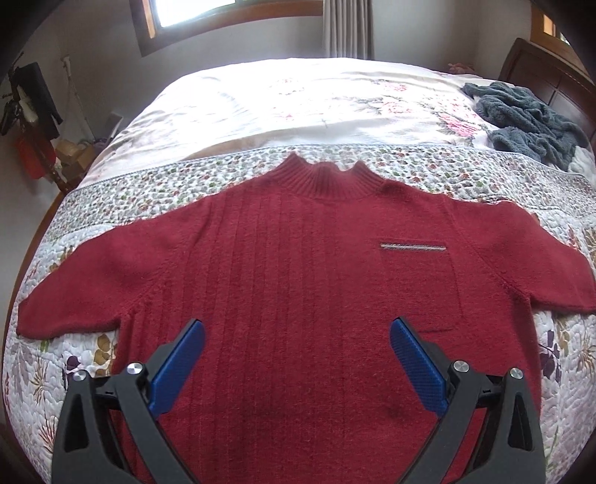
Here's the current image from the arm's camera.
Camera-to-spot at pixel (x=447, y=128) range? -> 39.9 centimetres
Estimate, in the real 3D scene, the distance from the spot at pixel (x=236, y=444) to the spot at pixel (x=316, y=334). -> 12.1 centimetres
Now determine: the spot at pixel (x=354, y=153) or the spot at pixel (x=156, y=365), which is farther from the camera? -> the spot at pixel (x=354, y=153)
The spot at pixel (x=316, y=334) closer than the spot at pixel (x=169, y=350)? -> no
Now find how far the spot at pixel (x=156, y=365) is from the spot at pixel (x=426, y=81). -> 108.7 centimetres
